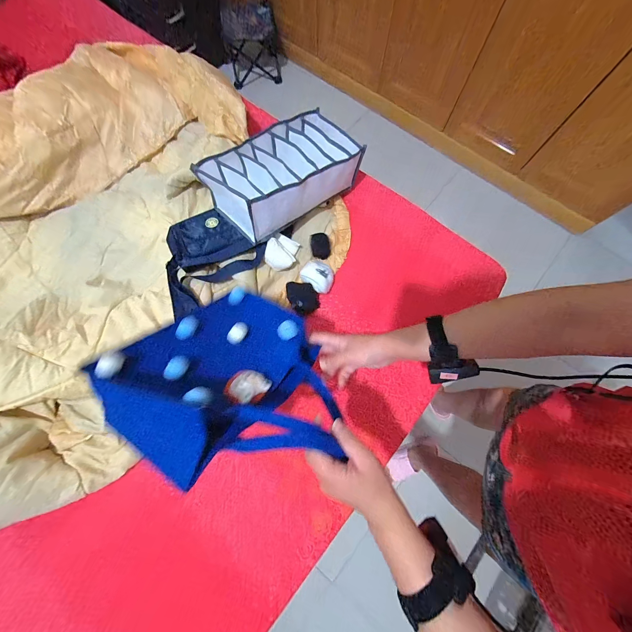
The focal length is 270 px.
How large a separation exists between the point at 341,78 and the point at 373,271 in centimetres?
153.3

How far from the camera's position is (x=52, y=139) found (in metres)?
0.723

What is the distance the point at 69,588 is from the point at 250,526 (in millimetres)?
399

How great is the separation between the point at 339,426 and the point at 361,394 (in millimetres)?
323

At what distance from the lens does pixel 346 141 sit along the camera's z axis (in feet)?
2.234

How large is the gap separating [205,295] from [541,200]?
1.497 meters

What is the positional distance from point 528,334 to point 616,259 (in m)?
1.929

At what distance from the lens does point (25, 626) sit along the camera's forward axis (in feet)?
1.731

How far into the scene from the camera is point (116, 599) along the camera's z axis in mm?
564

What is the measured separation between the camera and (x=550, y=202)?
1204 mm

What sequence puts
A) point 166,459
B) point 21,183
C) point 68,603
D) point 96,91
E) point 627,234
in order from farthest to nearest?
point 627,234 → point 96,91 → point 21,183 → point 68,603 → point 166,459

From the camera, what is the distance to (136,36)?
103.5 centimetres

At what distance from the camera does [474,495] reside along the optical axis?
68.1cm

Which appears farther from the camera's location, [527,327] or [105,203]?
[105,203]

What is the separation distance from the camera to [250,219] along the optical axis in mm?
567

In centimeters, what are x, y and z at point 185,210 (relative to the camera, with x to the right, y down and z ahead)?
(-33.5, -27.0, 68.4)

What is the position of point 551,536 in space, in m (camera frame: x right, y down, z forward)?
(0.319, 0.299, 0.361)

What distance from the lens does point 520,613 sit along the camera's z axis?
2.826ft

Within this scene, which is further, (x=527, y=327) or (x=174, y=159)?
(x=174, y=159)

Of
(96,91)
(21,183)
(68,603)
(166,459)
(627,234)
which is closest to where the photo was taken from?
(166,459)

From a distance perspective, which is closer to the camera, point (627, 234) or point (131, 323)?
point (131, 323)

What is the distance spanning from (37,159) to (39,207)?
0.402 ft

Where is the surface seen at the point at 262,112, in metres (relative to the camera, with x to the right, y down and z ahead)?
(-0.180, -0.682, 0.895)
